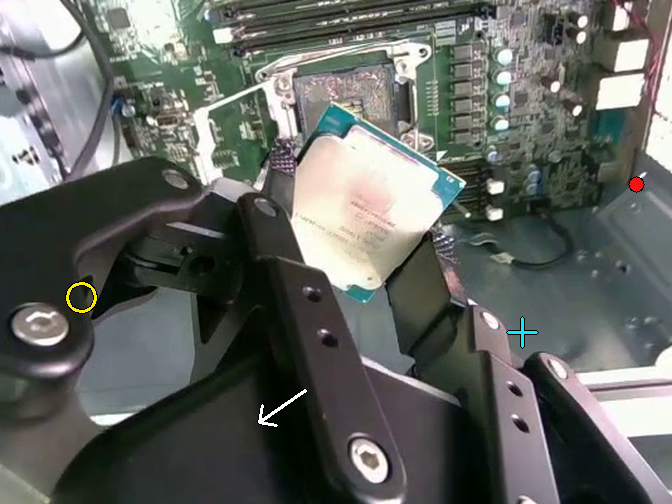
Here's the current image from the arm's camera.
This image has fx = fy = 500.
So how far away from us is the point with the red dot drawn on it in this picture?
285 mm.

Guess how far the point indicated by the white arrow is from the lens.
67 mm.

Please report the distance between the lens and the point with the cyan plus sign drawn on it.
267 mm.

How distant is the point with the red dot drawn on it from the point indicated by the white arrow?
288 mm.

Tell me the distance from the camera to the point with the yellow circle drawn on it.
66 mm.

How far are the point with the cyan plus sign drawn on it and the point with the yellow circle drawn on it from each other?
244 mm.

